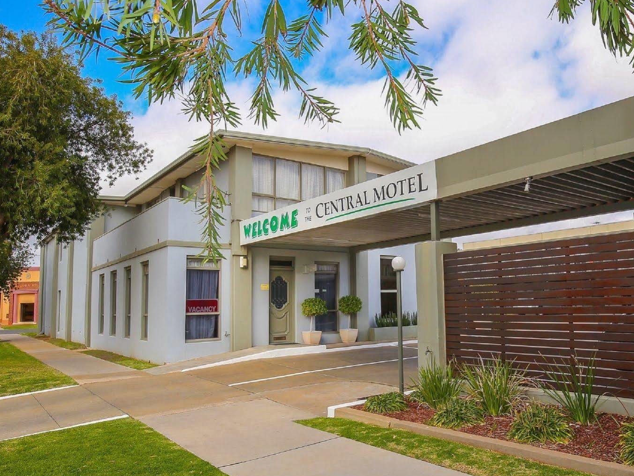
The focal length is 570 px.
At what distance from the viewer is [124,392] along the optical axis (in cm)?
1093

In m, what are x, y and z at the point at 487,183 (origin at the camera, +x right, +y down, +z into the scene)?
(2.39, -0.77, 7.77)

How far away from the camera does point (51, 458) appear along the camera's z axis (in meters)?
6.47

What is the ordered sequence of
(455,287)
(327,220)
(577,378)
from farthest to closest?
(327,220), (455,287), (577,378)

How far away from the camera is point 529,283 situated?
734cm

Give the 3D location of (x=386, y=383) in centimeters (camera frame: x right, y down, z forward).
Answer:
(129, 267, 1041)

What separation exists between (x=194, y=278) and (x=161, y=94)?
13129mm

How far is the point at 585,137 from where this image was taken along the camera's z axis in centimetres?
650

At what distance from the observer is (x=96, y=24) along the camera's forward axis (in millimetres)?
2570

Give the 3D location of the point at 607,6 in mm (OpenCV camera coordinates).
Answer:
(1479, -1178, 2754)

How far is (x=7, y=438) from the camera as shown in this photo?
769cm

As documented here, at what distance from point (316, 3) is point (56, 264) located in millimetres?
32262

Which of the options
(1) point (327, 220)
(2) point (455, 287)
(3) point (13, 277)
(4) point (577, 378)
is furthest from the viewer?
(3) point (13, 277)

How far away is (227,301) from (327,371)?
4.57 m

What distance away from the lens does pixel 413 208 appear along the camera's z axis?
32.2ft

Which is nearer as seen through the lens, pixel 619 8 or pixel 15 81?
pixel 619 8

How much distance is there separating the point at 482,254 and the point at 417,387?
213cm

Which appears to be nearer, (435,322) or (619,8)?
(619,8)

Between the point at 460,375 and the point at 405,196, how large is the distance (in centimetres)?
298

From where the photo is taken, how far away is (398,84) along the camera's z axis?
3.26m

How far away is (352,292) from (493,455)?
12.7 metres

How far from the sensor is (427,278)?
8661mm
